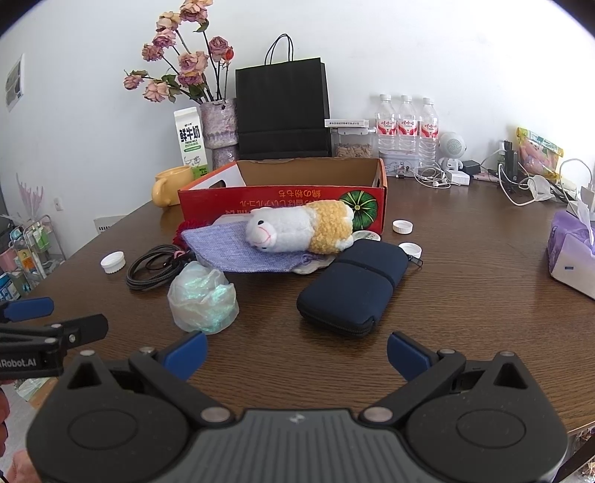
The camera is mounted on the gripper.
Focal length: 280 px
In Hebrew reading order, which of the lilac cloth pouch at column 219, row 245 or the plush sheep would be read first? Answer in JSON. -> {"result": "the plush sheep"}
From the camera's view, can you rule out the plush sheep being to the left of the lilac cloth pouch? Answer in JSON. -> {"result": "yes"}
